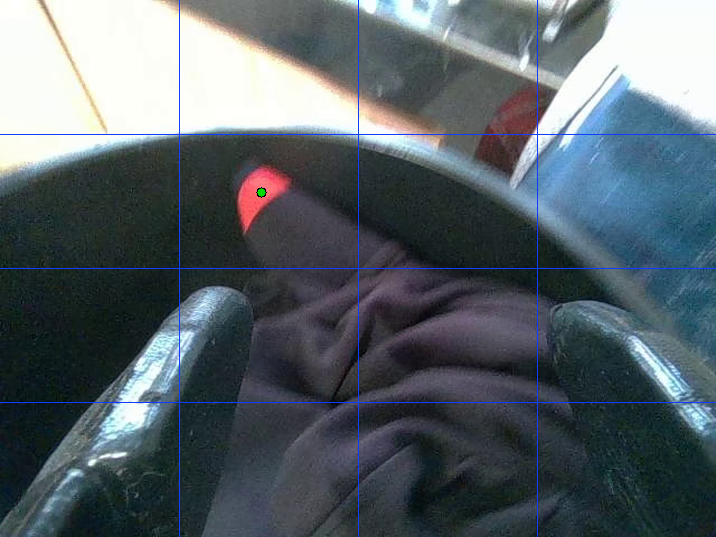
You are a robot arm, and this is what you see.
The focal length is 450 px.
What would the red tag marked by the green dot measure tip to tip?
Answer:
2.9 centimetres
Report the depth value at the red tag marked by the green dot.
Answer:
22.0 centimetres
